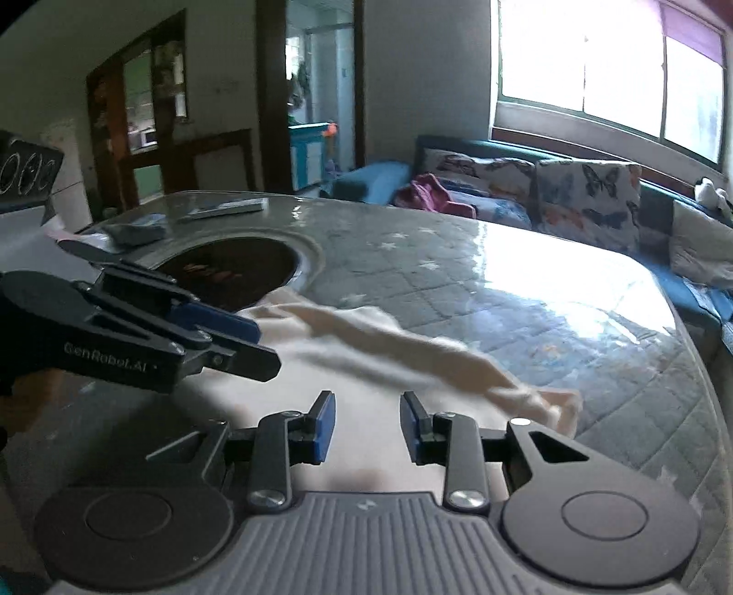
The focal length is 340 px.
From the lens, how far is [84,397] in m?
0.219

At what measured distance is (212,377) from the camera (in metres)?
0.228

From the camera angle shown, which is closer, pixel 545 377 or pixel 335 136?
pixel 545 377

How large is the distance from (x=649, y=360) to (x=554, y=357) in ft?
0.394

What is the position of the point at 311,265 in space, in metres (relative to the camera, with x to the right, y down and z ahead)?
(-0.069, -0.066, 0.417)

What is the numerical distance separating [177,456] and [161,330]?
7.8 cm

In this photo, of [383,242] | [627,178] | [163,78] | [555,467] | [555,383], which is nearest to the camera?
[555,467]

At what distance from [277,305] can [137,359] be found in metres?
0.183

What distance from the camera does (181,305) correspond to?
0.176m

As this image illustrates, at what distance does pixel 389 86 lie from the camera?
5.536ft

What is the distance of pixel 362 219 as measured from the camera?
0.550 m

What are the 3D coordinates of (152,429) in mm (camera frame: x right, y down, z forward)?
(-157, 81, 203)

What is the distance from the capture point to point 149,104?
308.8 cm

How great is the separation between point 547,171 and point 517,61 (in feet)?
4.043

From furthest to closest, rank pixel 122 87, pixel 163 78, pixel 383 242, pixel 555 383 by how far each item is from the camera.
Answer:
pixel 122 87 → pixel 163 78 → pixel 383 242 → pixel 555 383

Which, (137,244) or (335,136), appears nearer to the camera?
(137,244)

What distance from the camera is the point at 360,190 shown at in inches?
51.13

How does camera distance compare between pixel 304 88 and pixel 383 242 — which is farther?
pixel 304 88

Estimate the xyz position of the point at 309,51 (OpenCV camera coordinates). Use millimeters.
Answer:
(-672, -3154, 3072)

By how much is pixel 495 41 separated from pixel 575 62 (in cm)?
82.6

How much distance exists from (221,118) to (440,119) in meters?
1.665

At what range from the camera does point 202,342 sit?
0.461 feet

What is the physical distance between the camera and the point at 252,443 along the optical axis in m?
0.088
